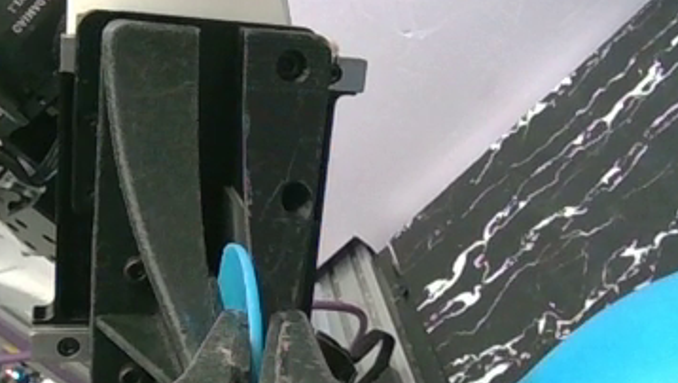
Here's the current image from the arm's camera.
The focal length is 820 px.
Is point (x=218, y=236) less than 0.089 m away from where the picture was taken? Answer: No.
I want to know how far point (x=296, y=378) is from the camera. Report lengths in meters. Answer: Its depth is about 0.104 m.
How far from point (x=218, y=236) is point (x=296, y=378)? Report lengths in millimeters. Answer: Estimated: 94 mm.
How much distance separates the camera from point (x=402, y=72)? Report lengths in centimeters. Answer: Close to 76.1 cm.
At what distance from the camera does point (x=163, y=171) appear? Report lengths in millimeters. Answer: Somewhere near 185 mm.
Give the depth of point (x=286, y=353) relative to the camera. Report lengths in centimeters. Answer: The camera is 11.4 cm from point (x=286, y=353).
